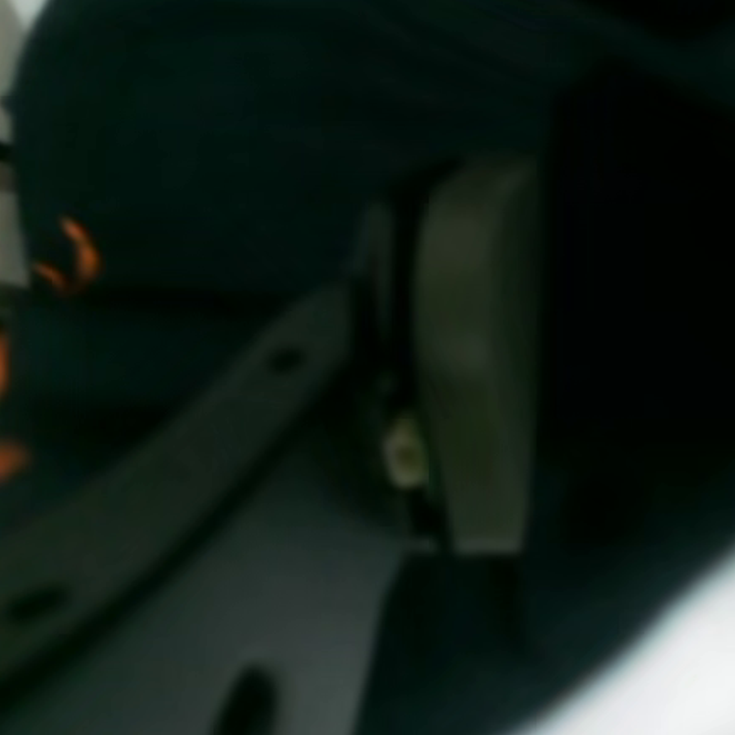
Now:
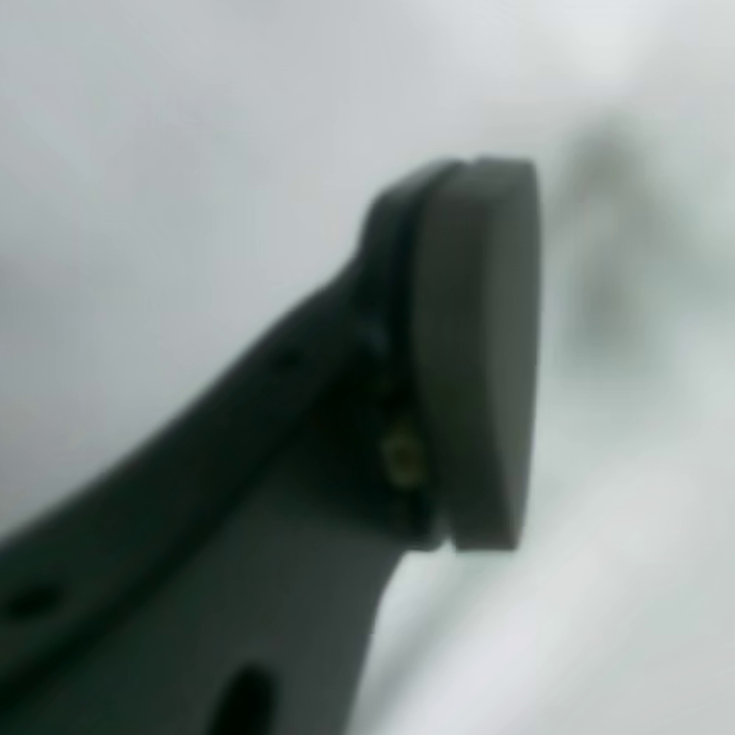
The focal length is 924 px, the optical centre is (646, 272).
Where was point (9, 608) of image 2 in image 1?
on the gripper
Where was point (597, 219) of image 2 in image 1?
out of view
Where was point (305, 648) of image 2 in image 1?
on the gripper
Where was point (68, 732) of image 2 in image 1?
on the gripper
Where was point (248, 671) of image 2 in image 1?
on the gripper
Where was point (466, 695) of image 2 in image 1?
out of view
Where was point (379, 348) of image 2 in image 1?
on the gripper
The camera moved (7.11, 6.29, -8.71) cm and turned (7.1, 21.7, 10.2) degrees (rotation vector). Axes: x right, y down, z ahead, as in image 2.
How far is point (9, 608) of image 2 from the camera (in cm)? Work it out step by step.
Same point in image 1: it moves with the camera, so can't triangulate
Estimated depth ≈ 5.6 cm
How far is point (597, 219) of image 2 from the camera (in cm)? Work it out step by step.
Same point in image 1: out of view, so can't triangulate
Estimated depth ≈ 22.0 cm
